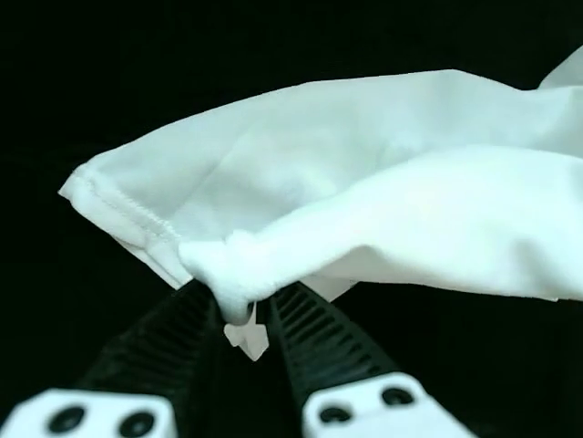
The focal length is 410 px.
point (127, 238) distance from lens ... 20.4 centimetres
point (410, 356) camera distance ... 23.0 centimetres
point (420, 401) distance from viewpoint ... 7.6 centimetres
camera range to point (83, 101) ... 21.4 centimetres
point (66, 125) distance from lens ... 21.4 centimetres
